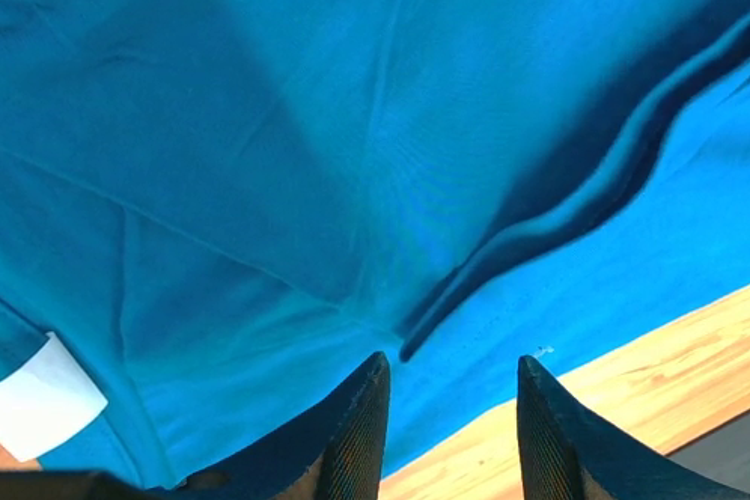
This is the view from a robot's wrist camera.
If I wanted my jaws lined up with the white label at 48,401, how far would I slide sideways? No need to be exact. Write numbers in words. Left four inches.
Looking at this photo, what's the depth of the white label at 48,401? No need to be exact. Write numbers in words. Six inches.
